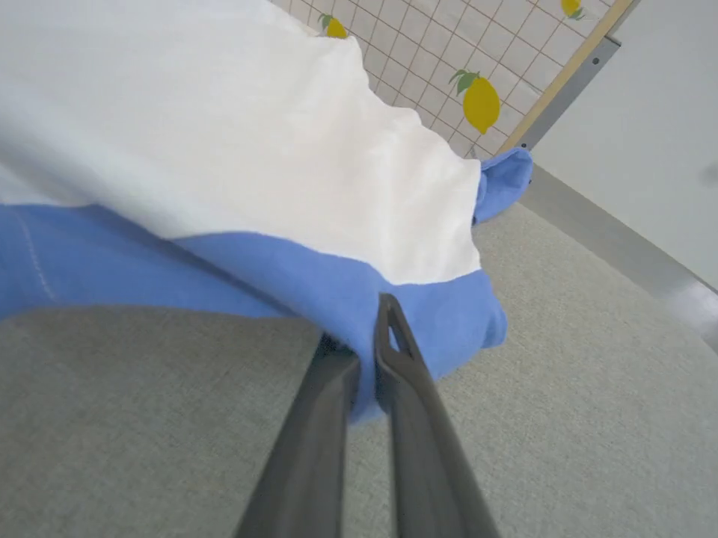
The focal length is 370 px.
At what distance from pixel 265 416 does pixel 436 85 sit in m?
0.759

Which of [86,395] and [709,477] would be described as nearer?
[86,395]

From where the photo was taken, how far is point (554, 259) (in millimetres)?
288

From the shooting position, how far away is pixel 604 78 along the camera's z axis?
72.9cm

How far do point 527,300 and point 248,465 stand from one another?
0.196m

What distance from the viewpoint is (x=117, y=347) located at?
5.71 inches

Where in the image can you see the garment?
(174, 134)

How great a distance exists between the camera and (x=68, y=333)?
0.466 feet

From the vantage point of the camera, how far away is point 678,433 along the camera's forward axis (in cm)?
24.0

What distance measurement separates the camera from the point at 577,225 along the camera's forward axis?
97.9 centimetres

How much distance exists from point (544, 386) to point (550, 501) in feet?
0.192

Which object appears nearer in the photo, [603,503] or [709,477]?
[603,503]

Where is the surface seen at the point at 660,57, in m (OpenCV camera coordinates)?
(0.560, -0.394, 0.667)

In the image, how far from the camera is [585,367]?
235mm

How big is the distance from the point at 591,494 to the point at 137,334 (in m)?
0.235

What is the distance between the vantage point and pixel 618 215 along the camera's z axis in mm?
894

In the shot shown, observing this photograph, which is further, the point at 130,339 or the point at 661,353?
the point at 661,353

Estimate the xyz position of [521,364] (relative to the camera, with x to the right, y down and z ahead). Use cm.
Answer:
(9.4, 5.6, 21.5)
